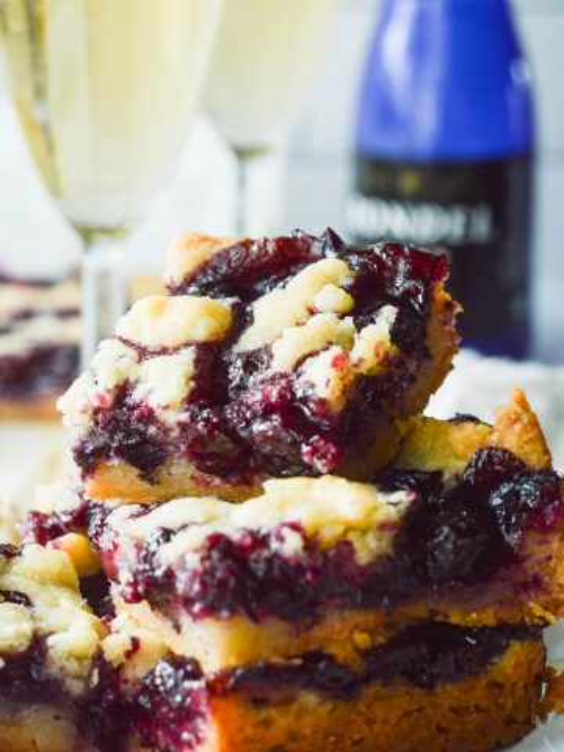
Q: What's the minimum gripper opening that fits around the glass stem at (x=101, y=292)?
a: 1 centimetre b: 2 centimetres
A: a
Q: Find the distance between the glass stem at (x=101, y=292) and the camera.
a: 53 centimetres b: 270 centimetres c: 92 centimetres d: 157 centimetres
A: a
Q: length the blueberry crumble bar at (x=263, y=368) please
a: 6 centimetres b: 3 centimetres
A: a
